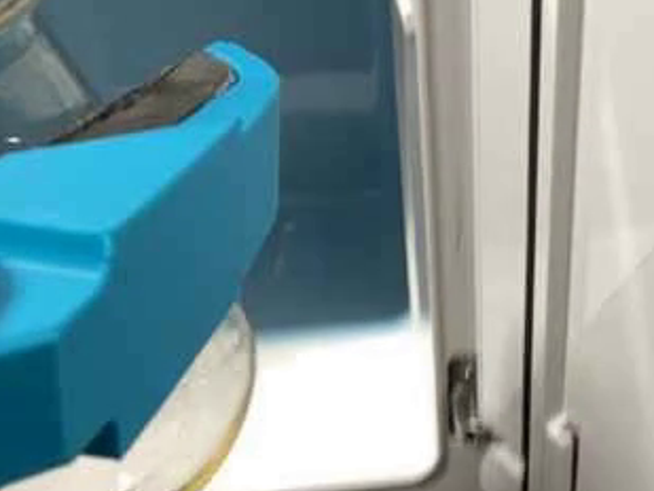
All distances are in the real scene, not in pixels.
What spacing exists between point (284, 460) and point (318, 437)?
0.049 ft

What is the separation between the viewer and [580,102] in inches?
8.55

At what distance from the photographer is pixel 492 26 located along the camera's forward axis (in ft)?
0.780

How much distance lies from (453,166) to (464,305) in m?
0.048

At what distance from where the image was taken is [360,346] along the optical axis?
1.225 feet

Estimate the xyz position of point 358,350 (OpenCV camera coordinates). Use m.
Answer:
(0.013, 0.042, 0.371)

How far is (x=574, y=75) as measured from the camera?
214 millimetres

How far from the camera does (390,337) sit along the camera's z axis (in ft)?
1.227

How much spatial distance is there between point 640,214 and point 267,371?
194mm

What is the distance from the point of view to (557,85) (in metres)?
0.215

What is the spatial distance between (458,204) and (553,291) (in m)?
0.049

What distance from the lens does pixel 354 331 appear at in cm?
38.2

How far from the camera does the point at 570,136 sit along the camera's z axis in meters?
0.223

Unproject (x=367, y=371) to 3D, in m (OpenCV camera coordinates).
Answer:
(0.016, 0.049, 0.359)

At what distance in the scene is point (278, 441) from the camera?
0.334 metres

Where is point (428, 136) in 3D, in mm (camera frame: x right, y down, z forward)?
(29, -32, 265)
